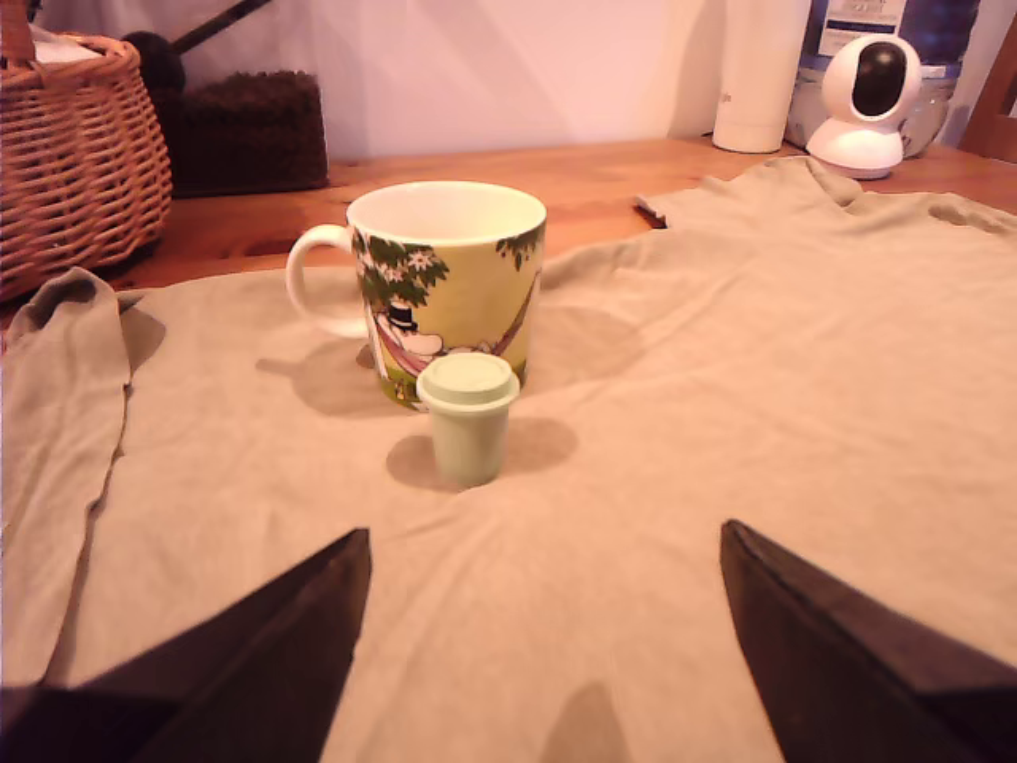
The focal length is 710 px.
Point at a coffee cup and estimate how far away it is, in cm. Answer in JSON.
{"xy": [448, 286], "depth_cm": 27.2}
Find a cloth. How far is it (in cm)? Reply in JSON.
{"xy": [763, 429], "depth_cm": 30.0}
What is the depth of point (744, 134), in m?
0.723
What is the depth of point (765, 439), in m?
0.294
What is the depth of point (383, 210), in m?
0.316
